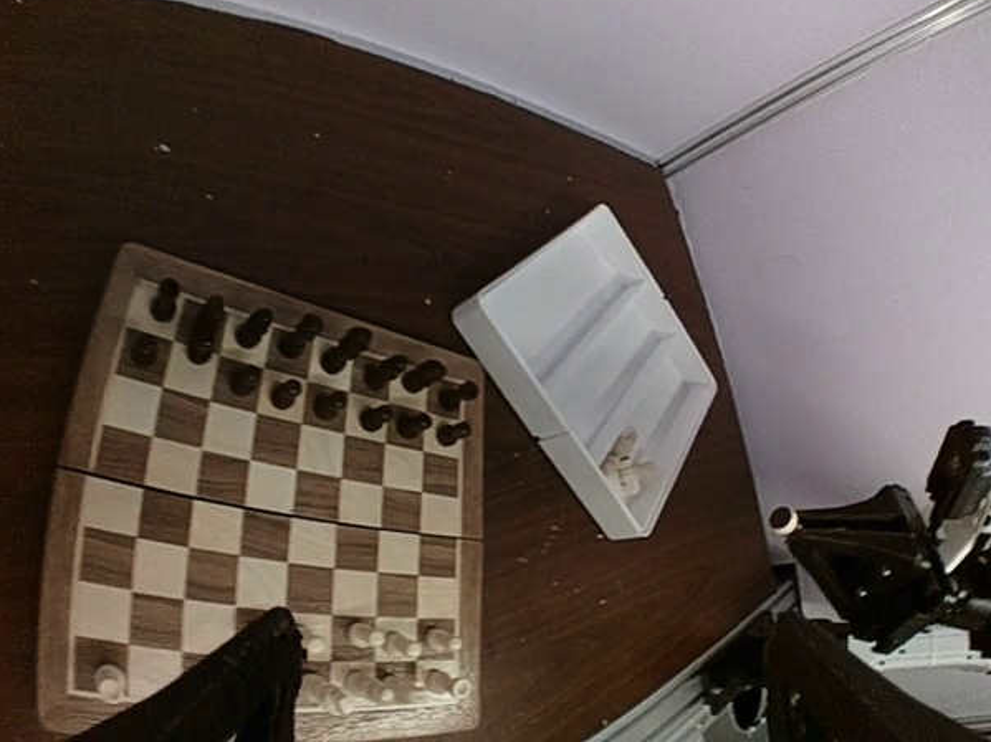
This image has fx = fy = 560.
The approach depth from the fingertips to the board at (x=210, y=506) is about 152 mm.
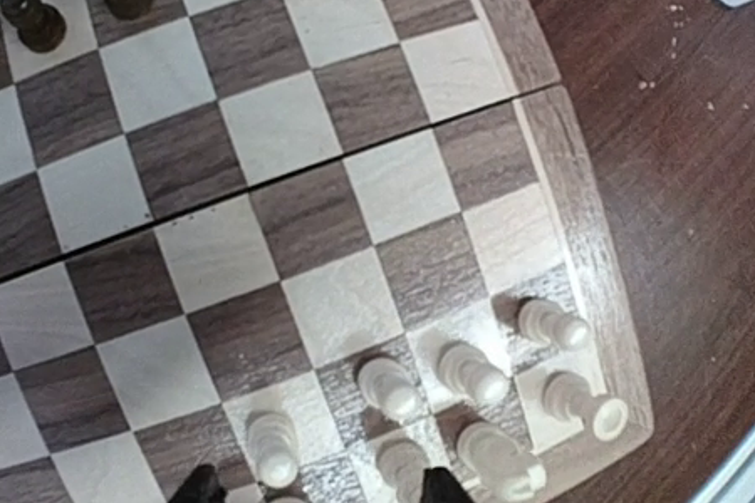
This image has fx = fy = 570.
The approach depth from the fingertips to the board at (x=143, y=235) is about 82 mm.
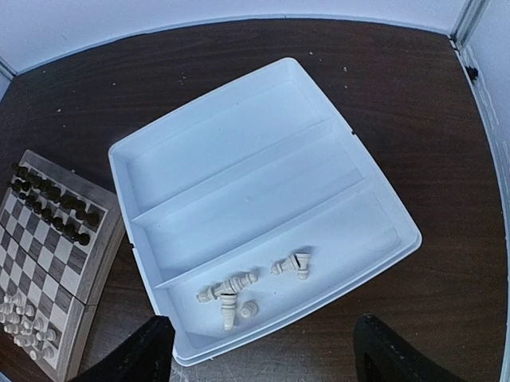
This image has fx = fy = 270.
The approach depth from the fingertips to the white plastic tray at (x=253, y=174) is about 232 mm.
